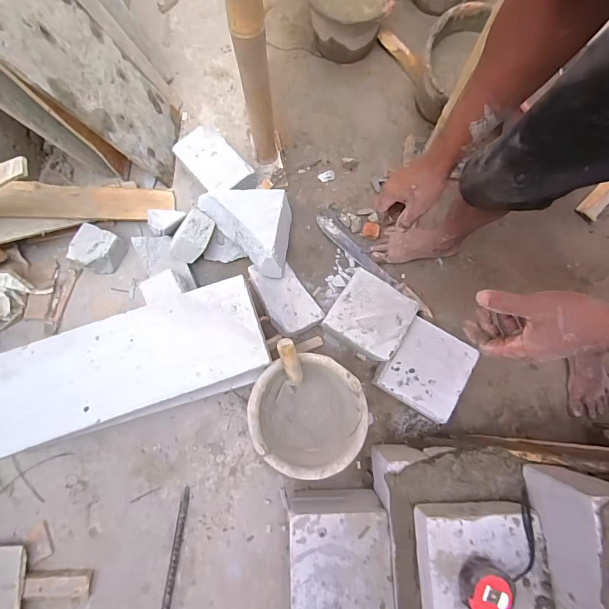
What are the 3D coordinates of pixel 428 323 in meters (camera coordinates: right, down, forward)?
(0.320, 0.047, 0.959)

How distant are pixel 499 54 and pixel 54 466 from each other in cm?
123.1

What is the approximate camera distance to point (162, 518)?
943 millimetres

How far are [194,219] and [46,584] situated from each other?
940 millimetres

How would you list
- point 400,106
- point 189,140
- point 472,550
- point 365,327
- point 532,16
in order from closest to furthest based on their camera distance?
point 532,16, point 472,550, point 365,327, point 189,140, point 400,106

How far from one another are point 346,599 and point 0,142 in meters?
1.351

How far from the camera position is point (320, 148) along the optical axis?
44.92 inches

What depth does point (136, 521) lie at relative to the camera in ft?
3.087

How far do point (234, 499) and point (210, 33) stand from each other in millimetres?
1425

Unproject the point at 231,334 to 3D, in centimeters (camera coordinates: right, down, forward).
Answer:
(-15.3, 6.2, 79.4)

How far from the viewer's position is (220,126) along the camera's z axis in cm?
115.2

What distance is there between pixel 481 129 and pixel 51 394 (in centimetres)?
89.6

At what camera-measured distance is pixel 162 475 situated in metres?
0.961

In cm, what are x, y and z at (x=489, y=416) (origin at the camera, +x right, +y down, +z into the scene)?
(49.1, 29.5, 99.2)

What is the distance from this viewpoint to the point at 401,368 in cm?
93.1

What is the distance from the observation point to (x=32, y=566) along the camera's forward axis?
3.004 ft

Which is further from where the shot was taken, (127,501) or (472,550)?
(127,501)

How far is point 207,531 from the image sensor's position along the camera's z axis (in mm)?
940

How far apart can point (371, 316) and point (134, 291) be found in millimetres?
666

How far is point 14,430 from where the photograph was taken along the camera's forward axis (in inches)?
29.88

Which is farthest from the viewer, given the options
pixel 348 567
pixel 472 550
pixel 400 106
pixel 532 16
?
pixel 400 106

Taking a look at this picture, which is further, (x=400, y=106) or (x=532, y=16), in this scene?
(x=400, y=106)
